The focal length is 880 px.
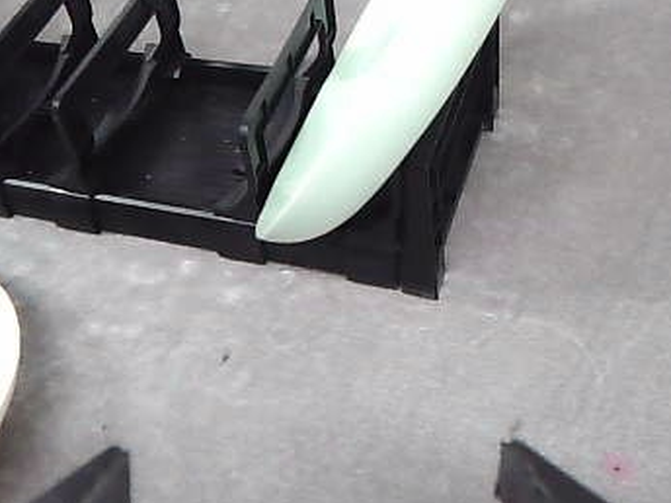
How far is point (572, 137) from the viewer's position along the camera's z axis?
1.369 feet

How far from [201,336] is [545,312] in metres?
0.142

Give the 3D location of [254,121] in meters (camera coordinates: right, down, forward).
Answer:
(-0.032, -0.051, 0.348)

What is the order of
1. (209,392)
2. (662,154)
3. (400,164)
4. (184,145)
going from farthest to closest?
(184,145) → (662,154) → (209,392) → (400,164)

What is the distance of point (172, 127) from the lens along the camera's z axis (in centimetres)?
45.2

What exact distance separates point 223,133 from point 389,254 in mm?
130

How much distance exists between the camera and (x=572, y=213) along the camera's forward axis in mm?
388

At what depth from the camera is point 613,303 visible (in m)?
0.356

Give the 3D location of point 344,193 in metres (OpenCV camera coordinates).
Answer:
(0.003, -0.019, 0.290)

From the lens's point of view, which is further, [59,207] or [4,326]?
[59,207]

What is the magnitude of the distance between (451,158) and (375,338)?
3.29 inches

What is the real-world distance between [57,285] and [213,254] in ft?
0.240

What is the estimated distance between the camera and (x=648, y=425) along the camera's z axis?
320 mm

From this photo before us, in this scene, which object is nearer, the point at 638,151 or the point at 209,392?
the point at 209,392

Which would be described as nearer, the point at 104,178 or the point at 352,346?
the point at 352,346

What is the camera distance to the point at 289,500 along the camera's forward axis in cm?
31.9

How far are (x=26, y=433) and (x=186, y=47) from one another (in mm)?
247

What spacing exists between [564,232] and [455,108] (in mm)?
82

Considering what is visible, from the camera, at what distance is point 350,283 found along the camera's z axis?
379mm

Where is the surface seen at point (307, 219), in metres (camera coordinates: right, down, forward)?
(-0.010, -0.011, 0.302)

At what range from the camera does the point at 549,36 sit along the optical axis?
0.468 m

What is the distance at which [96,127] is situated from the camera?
1.414 feet

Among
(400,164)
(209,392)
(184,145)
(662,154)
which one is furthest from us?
(184,145)
